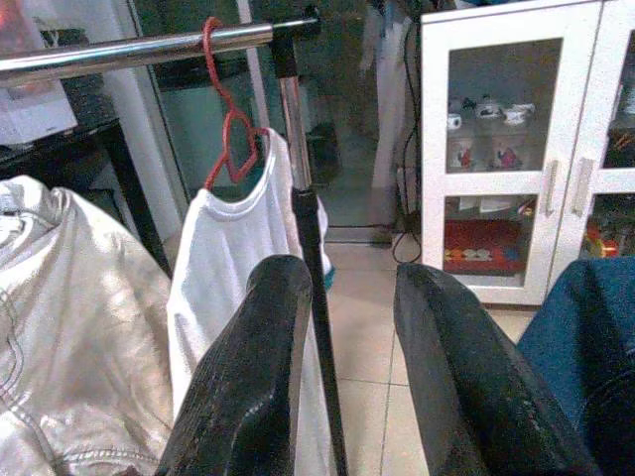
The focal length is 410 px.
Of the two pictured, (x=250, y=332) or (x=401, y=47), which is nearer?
(x=250, y=332)

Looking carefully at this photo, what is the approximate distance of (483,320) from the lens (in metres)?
0.07

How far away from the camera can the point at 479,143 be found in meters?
1.00

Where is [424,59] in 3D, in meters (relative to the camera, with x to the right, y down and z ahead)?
(0.226, -0.394, 0.896)

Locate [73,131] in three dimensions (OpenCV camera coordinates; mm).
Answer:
(-685, -293, 1110)

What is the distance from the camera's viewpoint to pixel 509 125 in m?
0.97

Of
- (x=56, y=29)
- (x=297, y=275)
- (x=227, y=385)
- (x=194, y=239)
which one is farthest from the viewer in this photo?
(x=56, y=29)

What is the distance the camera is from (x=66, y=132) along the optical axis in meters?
1.09

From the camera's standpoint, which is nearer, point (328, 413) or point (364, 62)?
point (328, 413)

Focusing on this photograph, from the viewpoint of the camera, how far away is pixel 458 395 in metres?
0.06

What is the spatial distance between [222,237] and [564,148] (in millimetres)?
892

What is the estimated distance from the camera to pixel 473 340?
0.07 metres

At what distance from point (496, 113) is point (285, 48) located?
2.430ft

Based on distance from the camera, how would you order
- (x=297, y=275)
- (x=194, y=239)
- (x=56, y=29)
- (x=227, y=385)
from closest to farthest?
(x=227, y=385) → (x=297, y=275) → (x=194, y=239) → (x=56, y=29)

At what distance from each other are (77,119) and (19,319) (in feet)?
3.29

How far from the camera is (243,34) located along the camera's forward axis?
1.174 feet

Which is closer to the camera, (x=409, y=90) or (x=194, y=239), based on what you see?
(x=194, y=239)

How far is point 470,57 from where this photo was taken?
35.50 inches

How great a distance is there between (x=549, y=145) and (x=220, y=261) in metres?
0.88

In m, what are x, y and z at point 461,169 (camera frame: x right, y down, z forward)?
(0.355, -0.175, 1.033)

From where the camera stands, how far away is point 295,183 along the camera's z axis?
0.46m

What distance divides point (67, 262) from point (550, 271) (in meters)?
1.10

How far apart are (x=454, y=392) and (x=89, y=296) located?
0.43m
